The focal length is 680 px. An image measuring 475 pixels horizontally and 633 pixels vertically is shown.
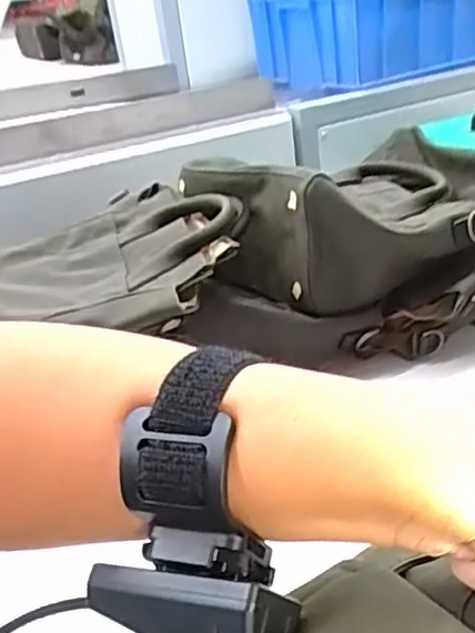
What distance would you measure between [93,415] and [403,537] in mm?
104

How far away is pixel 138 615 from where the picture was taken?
220mm

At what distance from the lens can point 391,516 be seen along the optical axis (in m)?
0.189

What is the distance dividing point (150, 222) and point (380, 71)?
1.023 metres

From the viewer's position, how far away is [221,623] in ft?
0.654

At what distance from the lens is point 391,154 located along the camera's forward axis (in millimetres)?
805

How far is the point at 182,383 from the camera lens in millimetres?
215

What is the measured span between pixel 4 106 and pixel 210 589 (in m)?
1.567

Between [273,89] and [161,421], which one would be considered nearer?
[161,421]

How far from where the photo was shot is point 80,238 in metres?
0.702

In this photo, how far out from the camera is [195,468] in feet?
0.655

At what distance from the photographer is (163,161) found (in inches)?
49.85

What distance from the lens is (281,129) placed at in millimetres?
1374

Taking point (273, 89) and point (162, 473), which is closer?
point (162, 473)

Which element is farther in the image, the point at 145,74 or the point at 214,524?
the point at 145,74

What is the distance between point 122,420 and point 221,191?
1.570ft

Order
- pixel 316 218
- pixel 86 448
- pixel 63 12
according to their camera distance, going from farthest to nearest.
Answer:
1. pixel 63 12
2. pixel 316 218
3. pixel 86 448

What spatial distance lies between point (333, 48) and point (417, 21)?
0.186 metres

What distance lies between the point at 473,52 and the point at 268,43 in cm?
47.2

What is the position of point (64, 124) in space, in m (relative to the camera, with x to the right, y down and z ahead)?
(-0.273, -0.300, 1.209)

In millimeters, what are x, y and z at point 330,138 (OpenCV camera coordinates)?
(194, -358, 1463)

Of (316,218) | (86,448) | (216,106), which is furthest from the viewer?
(216,106)

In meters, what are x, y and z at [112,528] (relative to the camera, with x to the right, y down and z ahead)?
(-0.043, 0.073, 0.232)
